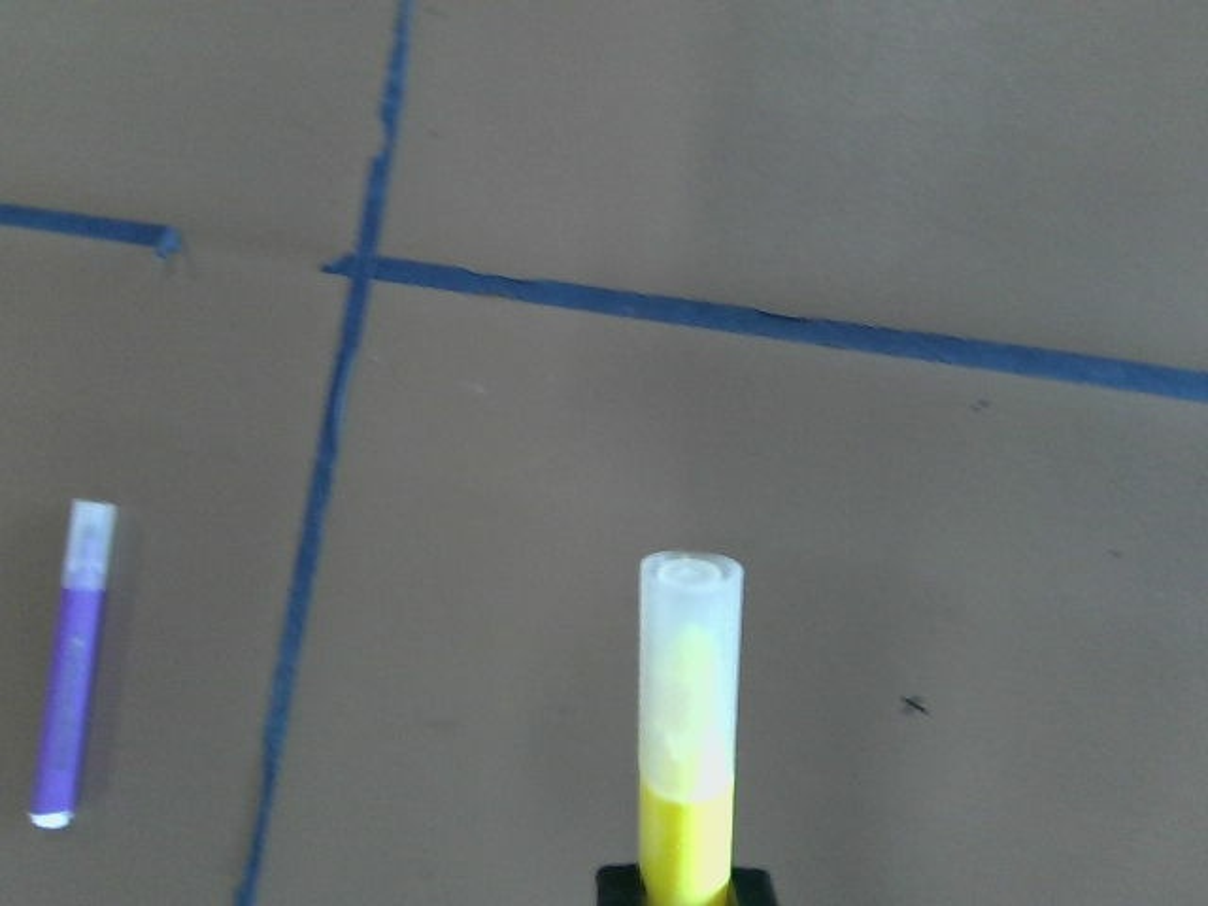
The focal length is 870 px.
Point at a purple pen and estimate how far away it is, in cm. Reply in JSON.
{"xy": [70, 659], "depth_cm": 35.8}
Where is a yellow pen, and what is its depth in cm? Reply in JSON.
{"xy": [691, 757], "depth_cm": 13.1}
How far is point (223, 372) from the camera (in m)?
0.368
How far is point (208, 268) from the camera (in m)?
0.373
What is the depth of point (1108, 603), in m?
0.293
